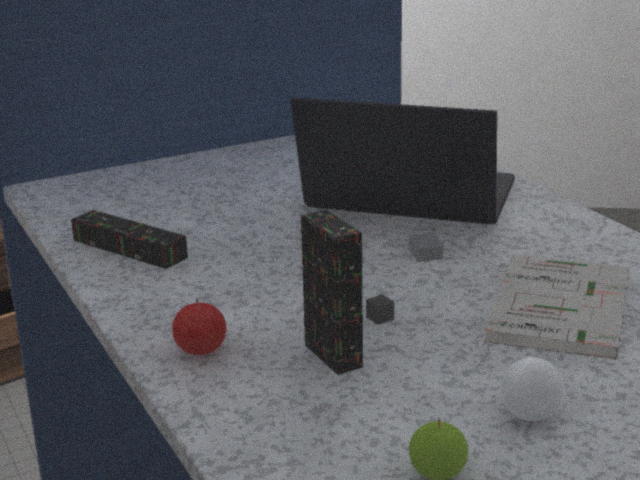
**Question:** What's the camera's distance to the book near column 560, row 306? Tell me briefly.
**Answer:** Somewhere near 1.38m.

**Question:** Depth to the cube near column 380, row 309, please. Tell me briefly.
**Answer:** Maybe 1.37m.

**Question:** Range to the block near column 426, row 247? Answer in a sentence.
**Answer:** It's about 1.55m away.

